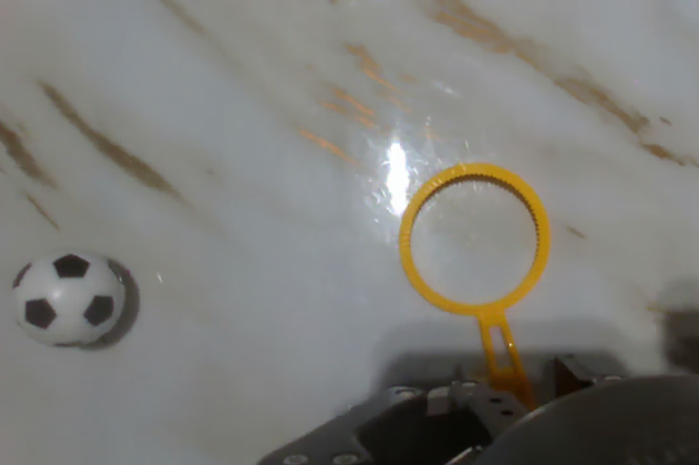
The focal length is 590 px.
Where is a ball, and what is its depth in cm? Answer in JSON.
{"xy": [68, 287], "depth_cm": 19.7}
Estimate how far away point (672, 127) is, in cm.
23.2
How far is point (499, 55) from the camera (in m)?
0.233
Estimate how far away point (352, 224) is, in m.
0.228
